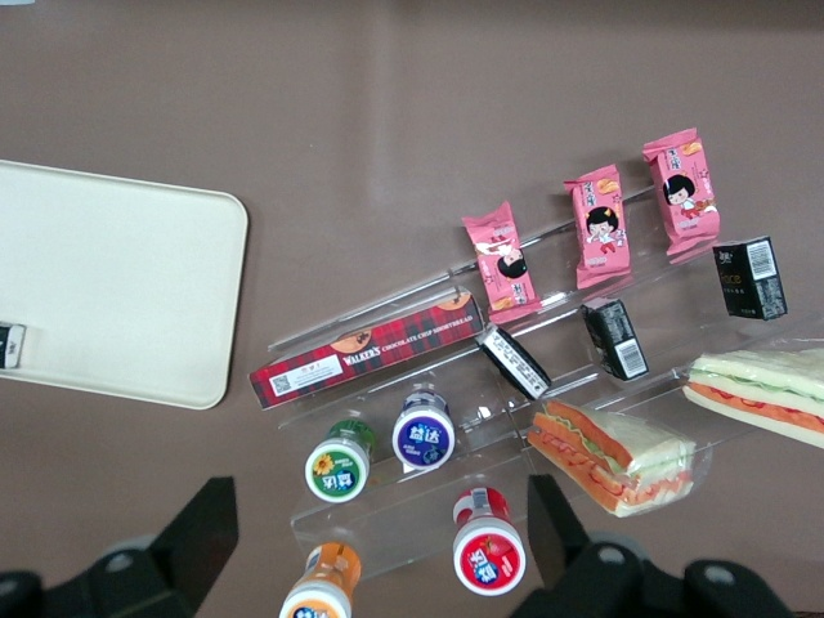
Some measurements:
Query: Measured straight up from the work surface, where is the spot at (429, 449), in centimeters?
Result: 17.3 centimeters
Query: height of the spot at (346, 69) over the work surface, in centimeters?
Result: 0.0 centimeters
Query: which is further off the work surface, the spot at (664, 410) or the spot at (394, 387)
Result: the spot at (394, 387)
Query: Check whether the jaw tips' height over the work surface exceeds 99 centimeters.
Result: no
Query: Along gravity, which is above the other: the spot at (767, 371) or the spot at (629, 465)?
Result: the spot at (629, 465)
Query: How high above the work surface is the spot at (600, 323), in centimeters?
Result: 14.0 centimeters
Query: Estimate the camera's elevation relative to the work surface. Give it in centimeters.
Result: 59.4 centimeters
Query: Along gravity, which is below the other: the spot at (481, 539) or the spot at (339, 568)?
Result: the spot at (339, 568)
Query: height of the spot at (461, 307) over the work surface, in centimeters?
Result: 11.4 centimeters
